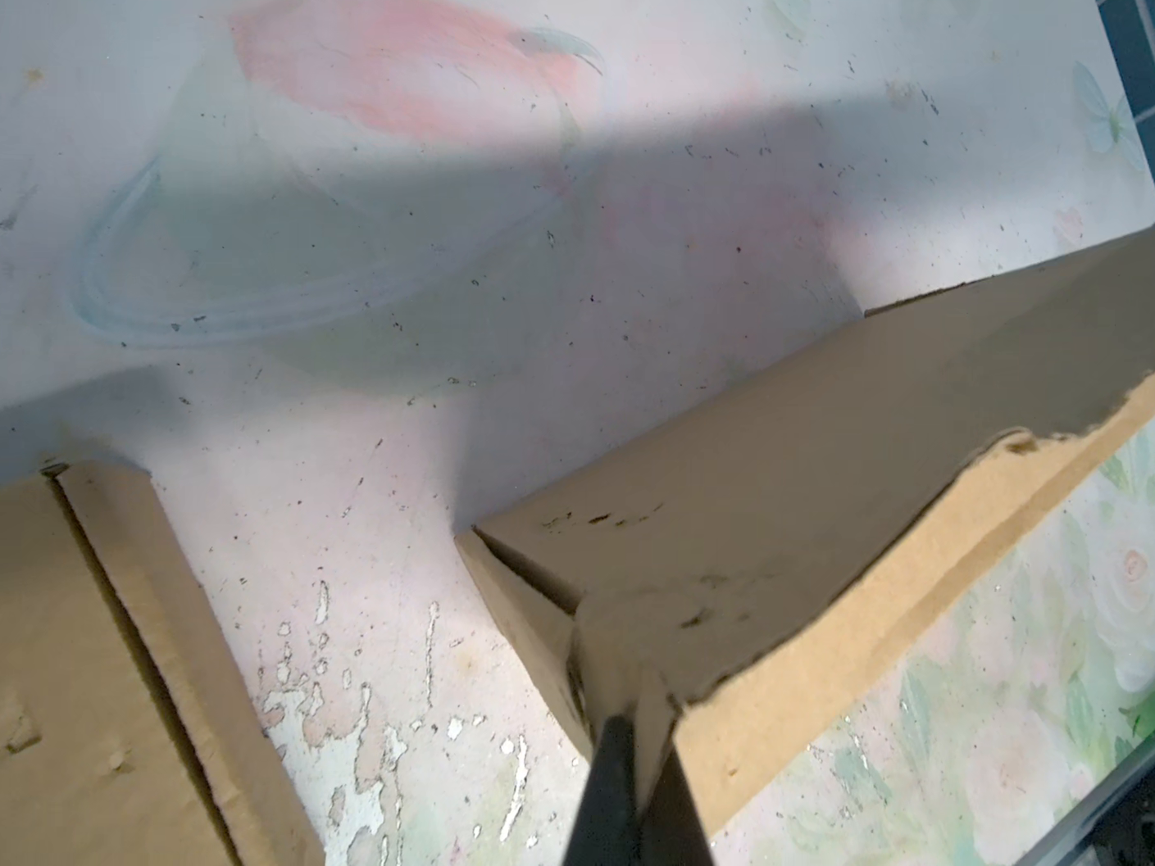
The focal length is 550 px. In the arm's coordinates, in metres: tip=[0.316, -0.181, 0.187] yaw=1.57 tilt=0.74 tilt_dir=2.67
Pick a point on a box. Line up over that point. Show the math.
Box: at (64, 737)
Where the gripper would land: (478, 604)
Offset right in the picture ≈ -0.126 m
Offset up in the picture ≈ -0.024 m
Picture right, in the arm's axes = (cos(yaw), sin(yaw)) = (cos(1.57), sin(1.57)) = (0.001, 1.000)
Picture up, in the arm's axes = (-sin(yaw), cos(yaw)) = (-1.000, 0.001)
Move = offset right · picture right + offset up · picture up = -0.126 · (0.001, 1.000) + (-0.024) · (-1.000, 0.001) = (0.024, -0.126) m
Goal = tip + move = (0.316, -0.181) + (0.024, -0.126) = (0.340, -0.307) m
Distance to move = √(0.024² + (-0.126)²) = 0.128 m
Lined up to begin with (within 0.02 m)? 0.128 ≥ 0.02, so no
